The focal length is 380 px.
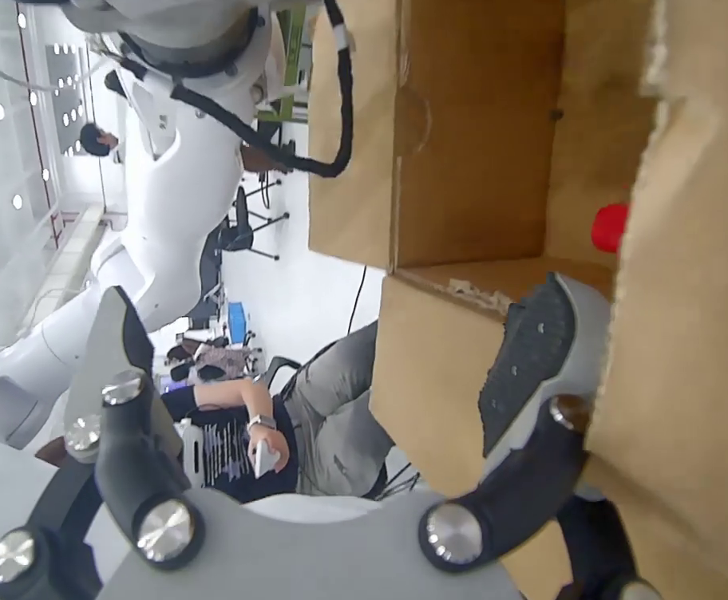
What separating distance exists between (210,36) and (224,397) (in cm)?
99.7

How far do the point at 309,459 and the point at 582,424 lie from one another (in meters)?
1.067

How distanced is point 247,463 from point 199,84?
0.988 metres

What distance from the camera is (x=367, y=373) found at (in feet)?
3.306

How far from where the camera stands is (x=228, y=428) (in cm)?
99.2

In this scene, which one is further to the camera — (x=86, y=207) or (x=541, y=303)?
(x=86, y=207)

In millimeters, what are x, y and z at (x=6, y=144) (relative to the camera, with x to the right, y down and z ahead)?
(-4637, -2000, 4252)

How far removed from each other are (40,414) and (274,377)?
85.1 cm

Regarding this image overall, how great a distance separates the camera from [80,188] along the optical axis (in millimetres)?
5221

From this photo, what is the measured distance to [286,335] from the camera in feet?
10.218

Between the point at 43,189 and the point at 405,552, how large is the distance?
701.3cm

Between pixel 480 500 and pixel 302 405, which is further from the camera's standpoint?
pixel 302 405

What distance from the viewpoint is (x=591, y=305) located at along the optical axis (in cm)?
8.6

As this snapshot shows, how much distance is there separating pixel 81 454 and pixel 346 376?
0.976 m

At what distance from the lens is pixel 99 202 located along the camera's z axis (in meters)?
5.369

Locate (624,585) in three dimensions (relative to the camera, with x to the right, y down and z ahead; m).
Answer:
(0.045, 0.050, 0.068)

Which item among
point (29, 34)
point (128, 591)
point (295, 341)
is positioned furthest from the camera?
point (29, 34)

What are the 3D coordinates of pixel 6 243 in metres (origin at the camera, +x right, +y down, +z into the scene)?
(-4.616, -0.697, 4.360)

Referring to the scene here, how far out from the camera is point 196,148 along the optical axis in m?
0.227

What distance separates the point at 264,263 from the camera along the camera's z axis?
12.064ft

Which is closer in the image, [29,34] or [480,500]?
[480,500]

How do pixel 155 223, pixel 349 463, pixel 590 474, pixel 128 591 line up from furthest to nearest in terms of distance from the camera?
pixel 349 463, pixel 155 223, pixel 590 474, pixel 128 591

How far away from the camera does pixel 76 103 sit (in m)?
4.848
